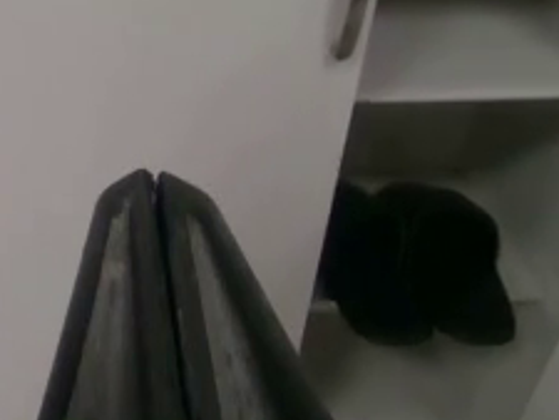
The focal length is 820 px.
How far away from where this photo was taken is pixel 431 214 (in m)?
0.810

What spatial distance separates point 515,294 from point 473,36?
0.249 metres

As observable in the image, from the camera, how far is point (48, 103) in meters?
0.498

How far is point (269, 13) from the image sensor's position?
508 millimetres

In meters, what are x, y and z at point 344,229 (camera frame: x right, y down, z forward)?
(0.056, 0.019, 0.794)

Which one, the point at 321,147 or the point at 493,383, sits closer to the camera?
the point at 321,147

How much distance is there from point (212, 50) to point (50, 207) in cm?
15.4

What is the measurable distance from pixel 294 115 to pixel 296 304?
0.164 meters

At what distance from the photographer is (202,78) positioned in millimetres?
520

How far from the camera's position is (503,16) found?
0.741 meters

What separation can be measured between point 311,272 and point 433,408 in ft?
1.305

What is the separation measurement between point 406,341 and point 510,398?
183 millimetres

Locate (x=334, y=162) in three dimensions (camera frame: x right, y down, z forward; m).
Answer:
(0.035, -0.032, 0.585)

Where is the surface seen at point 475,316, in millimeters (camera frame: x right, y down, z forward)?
(161, 91, 738)

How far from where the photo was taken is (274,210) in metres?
0.596

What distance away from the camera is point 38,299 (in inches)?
23.33

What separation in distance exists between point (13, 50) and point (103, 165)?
0.333ft

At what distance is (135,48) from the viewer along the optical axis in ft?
1.626

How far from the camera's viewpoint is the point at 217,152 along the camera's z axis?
21.85 inches

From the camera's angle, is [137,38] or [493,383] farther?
[493,383]
